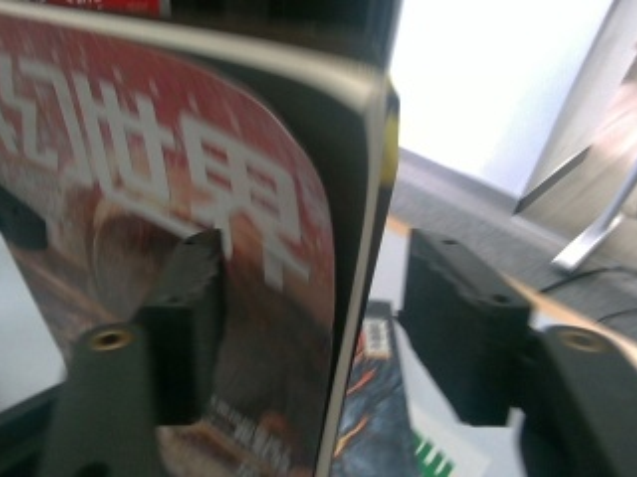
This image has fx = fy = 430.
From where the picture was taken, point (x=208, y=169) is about 0.11 meters away.
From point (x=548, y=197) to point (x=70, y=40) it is 2.14 meters.
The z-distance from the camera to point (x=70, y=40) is 0.11 meters.
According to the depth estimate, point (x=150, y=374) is 0.06 meters from the camera.
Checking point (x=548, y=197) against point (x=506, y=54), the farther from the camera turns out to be point (x=548, y=197).
